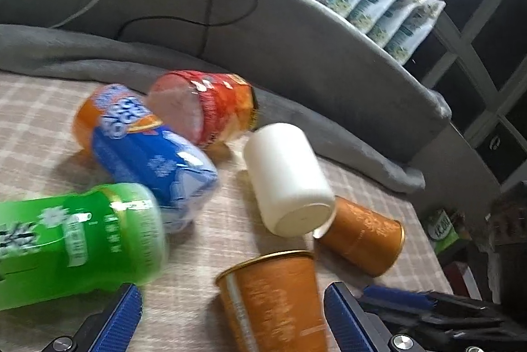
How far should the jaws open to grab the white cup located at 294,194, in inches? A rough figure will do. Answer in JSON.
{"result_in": 3}

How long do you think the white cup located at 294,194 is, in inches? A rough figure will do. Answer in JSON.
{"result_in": 4}

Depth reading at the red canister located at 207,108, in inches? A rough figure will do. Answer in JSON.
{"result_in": 9}

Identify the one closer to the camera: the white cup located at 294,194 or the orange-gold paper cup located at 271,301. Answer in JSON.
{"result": "orange-gold paper cup"}

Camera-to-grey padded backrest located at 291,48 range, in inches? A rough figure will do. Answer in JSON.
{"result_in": 13}

